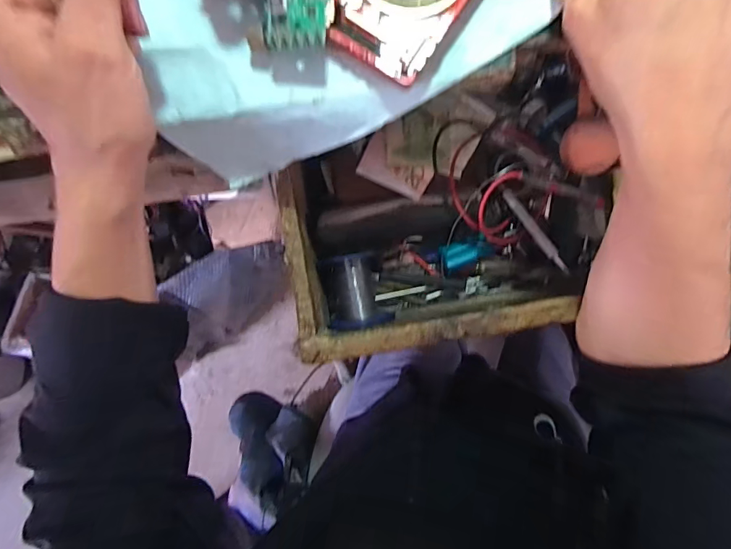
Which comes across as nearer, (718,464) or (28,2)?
(28,2)

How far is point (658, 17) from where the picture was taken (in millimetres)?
193

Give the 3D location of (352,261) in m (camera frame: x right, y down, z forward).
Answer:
(-0.012, -0.012, 0.403)

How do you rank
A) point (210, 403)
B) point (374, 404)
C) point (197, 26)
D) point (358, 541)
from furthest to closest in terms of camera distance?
point (210, 403)
point (374, 404)
point (358, 541)
point (197, 26)

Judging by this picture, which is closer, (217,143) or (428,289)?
(217,143)

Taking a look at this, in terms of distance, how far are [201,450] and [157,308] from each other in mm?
885

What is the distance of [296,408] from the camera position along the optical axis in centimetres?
64.0

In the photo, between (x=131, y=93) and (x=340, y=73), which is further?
(x=340, y=73)

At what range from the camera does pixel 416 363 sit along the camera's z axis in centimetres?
55.1

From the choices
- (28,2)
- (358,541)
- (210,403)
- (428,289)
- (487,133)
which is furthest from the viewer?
(210,403)

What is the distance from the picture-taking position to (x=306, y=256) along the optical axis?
0.38 m

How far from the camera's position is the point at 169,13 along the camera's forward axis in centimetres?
26.8

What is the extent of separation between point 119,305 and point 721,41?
0.36 m

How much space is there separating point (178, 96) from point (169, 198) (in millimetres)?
182

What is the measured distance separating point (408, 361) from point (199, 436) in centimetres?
73.6

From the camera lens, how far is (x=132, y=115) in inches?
9.03

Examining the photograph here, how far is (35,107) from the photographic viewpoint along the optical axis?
0.21 metres

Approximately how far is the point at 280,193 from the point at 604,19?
0.25 metres

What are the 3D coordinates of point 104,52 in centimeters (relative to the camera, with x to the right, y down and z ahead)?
(-12.3, -10.4, 20.4)

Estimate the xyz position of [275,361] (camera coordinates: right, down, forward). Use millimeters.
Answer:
(-218, 210, 1060)

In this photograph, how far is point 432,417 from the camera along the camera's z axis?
536 mm

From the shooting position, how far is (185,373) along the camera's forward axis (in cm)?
103.1

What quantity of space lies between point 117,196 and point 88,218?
20 mm
